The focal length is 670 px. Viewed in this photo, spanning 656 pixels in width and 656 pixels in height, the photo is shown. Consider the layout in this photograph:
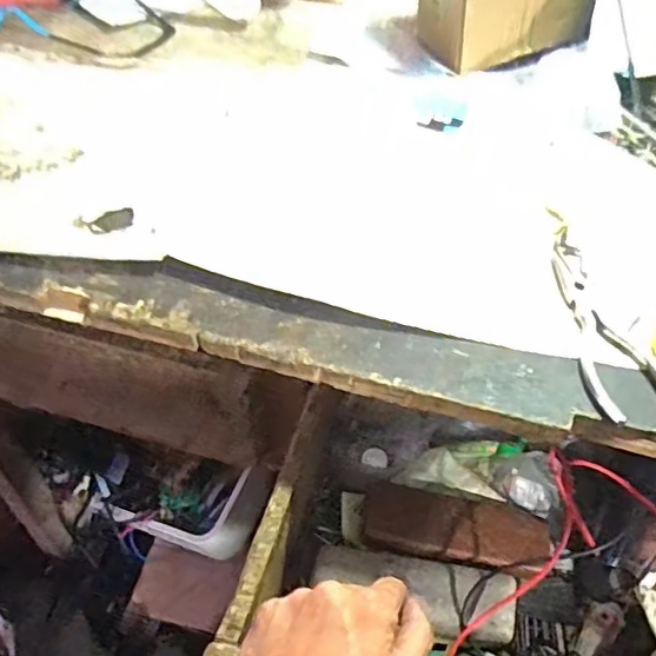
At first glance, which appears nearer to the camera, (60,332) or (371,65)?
(60,332)

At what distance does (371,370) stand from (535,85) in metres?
0.328

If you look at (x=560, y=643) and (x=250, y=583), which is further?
(x=560, y=643)

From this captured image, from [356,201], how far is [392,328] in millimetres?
148

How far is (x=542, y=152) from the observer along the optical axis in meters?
0.571

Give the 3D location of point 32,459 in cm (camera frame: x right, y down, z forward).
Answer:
(-43.4, 19.9, 97.2)

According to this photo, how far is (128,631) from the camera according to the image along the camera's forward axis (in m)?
1.022

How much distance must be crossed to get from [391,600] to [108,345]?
302mm

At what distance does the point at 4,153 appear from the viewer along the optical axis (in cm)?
58.4

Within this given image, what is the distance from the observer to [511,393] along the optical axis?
1.355 feet

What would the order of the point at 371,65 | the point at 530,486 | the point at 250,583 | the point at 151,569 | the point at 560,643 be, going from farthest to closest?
the point at 151,569 → the point at 371,65 → the point at 530,486 → the point at 560,643 → the point at 250,583

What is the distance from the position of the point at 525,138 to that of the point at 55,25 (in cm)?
50.6

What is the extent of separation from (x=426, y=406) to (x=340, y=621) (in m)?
0.140

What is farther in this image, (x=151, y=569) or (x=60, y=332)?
(x=151, y=569)

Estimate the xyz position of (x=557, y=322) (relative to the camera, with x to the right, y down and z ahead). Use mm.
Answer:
(158, -2, 455)

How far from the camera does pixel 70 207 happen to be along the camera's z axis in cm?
53.4

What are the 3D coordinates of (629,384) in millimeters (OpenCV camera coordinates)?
(195, 38, 423)

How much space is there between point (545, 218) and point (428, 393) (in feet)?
0.682

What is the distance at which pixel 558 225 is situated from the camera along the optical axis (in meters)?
0.529

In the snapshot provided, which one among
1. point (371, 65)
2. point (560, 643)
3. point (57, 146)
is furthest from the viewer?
point (371, 65)

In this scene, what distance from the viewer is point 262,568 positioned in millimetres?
431

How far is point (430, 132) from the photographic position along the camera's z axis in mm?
608

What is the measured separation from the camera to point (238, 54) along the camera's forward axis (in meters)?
0.711
